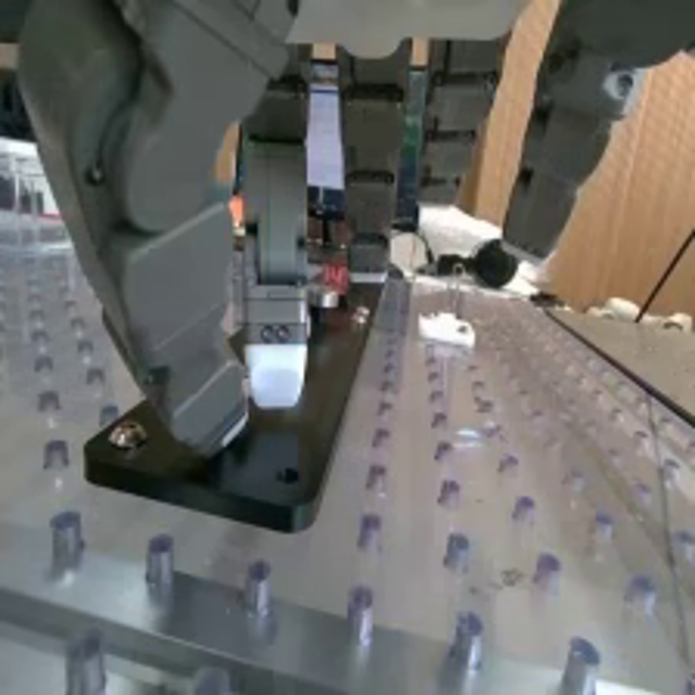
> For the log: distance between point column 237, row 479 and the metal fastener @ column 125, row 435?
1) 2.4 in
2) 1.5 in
2
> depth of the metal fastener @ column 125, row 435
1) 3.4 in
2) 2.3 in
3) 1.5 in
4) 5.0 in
4
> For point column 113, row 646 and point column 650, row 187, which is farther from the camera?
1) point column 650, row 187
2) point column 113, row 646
1
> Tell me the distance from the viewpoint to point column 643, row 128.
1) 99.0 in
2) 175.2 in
1
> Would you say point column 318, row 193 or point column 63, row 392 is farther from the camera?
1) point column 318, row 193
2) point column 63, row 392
1
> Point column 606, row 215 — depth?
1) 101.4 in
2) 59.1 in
1
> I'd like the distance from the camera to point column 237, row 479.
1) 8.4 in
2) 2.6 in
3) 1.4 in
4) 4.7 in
4
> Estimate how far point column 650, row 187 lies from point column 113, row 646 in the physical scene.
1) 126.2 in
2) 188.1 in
1
